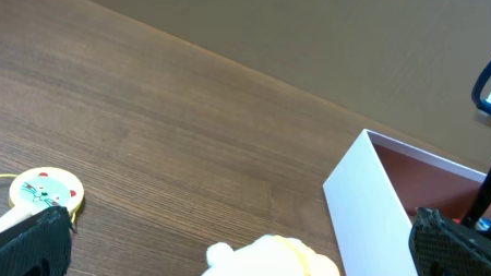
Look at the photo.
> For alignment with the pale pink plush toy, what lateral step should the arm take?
20 mm to the right
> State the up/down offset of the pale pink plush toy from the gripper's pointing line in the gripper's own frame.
113 mm down
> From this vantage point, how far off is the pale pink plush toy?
Approx. 214 mm
